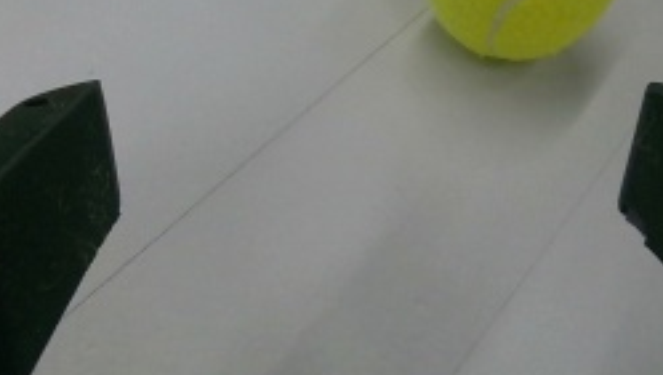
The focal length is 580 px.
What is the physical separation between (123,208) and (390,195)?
3.32 inches

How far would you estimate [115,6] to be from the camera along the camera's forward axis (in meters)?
0.23

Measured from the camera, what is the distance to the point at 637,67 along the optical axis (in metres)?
0.22

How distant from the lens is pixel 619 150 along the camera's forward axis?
196 millimetres

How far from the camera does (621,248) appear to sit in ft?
0.58

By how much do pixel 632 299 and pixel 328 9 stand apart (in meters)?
0.15

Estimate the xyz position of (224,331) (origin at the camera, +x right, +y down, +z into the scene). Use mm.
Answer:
(-29, 39, 161)

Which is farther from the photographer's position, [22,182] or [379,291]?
[379,291]

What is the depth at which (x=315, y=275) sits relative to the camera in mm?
171

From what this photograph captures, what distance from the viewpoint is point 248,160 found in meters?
0.19

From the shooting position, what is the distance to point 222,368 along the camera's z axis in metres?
0.15

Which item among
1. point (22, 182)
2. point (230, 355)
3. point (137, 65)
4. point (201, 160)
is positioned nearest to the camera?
point (22, 182)

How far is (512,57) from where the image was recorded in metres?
0.20

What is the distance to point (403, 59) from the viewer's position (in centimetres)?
21.9

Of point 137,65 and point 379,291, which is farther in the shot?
point 137,65

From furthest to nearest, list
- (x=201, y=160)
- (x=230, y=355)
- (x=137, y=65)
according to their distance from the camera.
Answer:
(x=137, y=65) > (x=201, y=160) > (x=230, y=355)

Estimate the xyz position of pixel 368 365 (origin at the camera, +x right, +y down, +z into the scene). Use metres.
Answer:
(0.010, 0.047, 0.156)

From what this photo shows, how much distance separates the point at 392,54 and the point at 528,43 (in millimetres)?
51

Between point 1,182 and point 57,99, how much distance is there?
0.073 feet

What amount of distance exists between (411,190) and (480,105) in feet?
0.15

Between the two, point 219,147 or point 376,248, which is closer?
point 376,248

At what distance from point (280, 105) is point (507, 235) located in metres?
0.09

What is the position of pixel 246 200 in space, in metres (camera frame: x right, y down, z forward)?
(-0.027, 0.004, 0.184)
